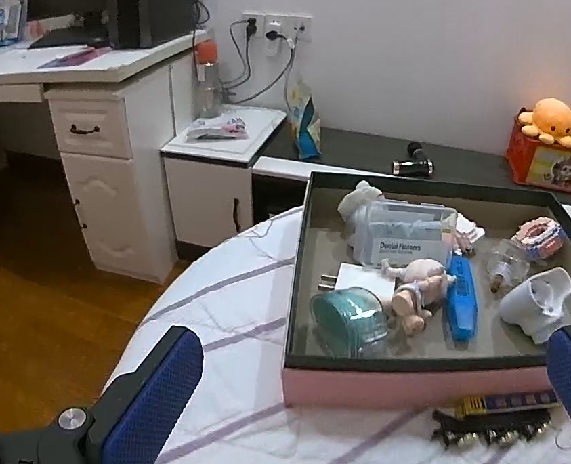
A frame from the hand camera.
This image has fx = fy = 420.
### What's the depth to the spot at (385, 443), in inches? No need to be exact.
10 in

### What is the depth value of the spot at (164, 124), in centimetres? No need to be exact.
123 cm

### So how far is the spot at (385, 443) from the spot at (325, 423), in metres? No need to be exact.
0.04 m

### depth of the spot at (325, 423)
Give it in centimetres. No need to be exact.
27 cm

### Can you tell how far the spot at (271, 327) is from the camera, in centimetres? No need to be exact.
34 cm

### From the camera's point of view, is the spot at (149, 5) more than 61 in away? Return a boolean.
false

